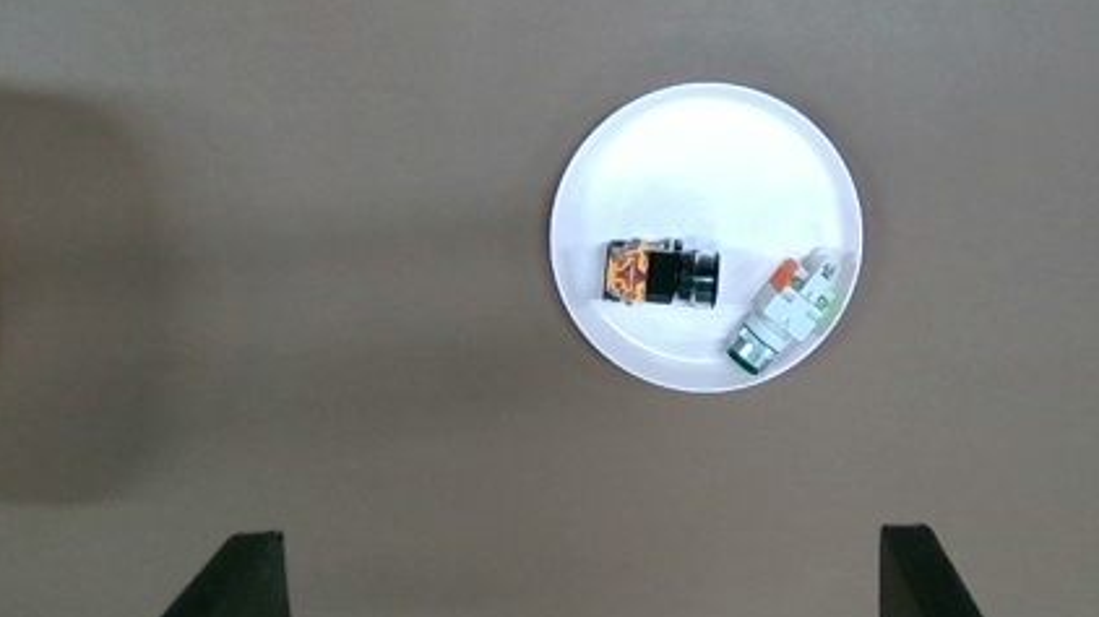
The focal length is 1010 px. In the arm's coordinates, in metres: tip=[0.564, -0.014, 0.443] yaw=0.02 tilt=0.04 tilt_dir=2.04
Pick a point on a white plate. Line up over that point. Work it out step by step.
White plate: at (714, 165)
Spot straight below the gripper: (636, 220)
Gap right in the image ≈ 0.047 m
Gap up in the image ≈ 0.032 m
Image right, in the arm's axes = (cos(yaw), sin(yaw)) = (cos(0.02), sin(0.02)) = (1.000, 0.020)
Image up, in the arm's axes = (-sin(yaw), cos(yaw)) = (-0.020, 1.000)
Move = gap right · image right + gap up · image up = 0.047 · (1.000, 0.020) + 0.032 · (-0.020, 1.000) = (0.046, 0.033) m
New position = tip + move = (0.564, -0.014) + (0.046, 0.033) = (0.610, 0.019) m
Length of the move = √(0.046² + 0.033²) = 0.057 m
Lined up before moving (within 0.02 m)? 0.057 ≥ 0.02, so no
